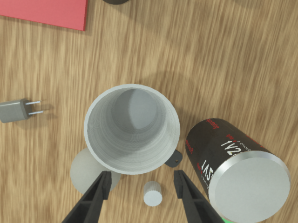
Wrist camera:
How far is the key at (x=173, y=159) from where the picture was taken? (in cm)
28.5 centimeters

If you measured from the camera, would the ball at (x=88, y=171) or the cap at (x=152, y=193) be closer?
the ball

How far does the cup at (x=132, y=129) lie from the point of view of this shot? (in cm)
27.0 centimeters

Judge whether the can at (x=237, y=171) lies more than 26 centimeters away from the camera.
no

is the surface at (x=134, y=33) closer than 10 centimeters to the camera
no

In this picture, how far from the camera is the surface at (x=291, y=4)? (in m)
0.244 meters

